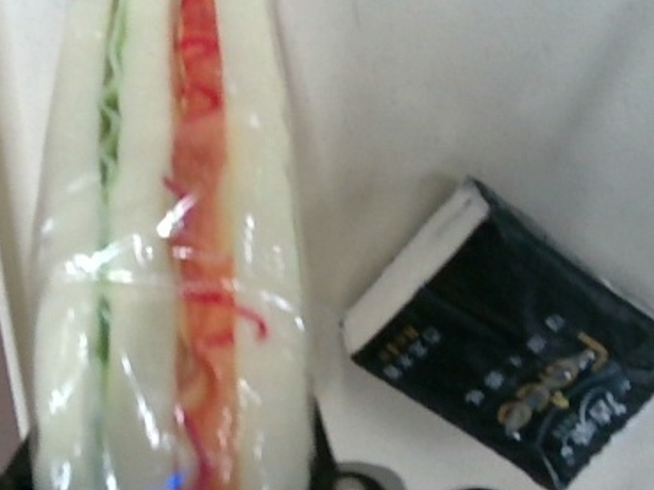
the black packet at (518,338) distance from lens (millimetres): 161
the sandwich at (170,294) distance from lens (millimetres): 120
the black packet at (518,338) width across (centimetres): 6.8
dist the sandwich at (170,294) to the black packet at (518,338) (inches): 3.6
